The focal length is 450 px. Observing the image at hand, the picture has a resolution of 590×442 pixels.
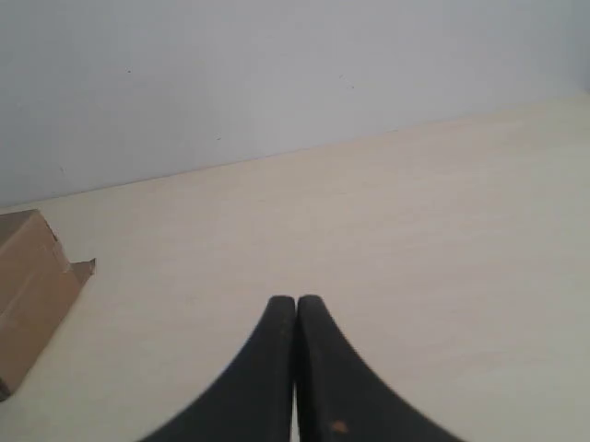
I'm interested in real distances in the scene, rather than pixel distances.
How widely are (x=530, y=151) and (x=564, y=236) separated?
0.17 meters

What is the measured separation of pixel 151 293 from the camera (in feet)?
1.49

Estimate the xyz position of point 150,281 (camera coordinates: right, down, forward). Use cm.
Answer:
(-14.8, 8.0, 47.2)

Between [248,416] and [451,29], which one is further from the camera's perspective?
[451,29]

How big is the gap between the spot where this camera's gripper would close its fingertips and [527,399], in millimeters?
244

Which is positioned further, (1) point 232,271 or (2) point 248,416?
(1) point 232,271

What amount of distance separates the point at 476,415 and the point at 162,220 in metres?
0.42

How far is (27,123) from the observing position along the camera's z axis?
2.100 ft

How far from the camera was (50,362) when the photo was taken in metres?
0.40

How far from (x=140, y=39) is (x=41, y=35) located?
0.12 metres

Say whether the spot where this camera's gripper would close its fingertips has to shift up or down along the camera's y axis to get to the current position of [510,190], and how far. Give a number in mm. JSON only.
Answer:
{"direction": "up", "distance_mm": 46}

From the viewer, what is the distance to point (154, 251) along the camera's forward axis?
1.699ft

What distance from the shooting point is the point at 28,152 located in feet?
2.18

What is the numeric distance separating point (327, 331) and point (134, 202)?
0.59 m

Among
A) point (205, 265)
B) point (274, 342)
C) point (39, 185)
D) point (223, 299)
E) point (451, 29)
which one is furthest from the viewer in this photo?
point (39, 185)

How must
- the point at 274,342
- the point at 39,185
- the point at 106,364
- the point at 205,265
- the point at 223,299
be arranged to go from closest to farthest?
the point at 274,342 → the point at 106,364 → the point at 223,299 → the point at 205,265 → the point at 39,185

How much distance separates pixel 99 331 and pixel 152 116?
32.7 centimetres

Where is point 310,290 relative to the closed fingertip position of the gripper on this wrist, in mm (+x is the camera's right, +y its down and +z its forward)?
(16, 47, 294)

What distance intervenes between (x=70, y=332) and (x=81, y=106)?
0.34m

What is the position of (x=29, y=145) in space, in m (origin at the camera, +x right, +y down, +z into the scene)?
(-0.380, -0.083, 0.659)

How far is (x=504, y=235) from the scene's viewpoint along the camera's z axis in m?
0.43

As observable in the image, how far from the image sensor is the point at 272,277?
440 mm

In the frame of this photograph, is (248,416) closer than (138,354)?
Yes

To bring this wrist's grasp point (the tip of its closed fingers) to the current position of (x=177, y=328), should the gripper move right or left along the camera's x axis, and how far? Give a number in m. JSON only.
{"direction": "left", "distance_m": 0.103}

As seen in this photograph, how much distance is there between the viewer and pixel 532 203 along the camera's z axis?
0.46m

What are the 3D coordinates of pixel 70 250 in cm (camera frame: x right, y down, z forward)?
(-27.1, 5.8, 55.7)

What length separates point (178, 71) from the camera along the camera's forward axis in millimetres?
609
